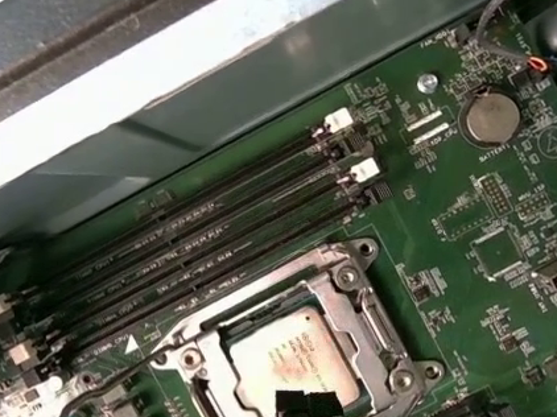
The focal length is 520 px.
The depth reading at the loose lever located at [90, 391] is 21 centimeters.
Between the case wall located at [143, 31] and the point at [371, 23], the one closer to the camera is the case wall located at [143, 31].
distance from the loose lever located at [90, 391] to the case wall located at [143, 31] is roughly 19 centimeters
